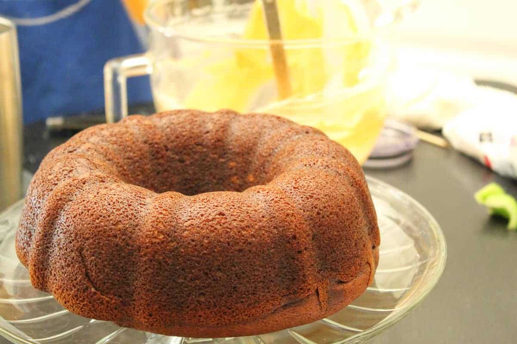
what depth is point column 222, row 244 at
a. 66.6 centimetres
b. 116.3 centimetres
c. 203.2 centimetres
a
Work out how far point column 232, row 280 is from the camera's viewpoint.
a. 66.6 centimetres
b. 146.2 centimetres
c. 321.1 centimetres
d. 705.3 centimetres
a
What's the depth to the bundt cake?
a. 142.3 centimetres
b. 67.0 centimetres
b
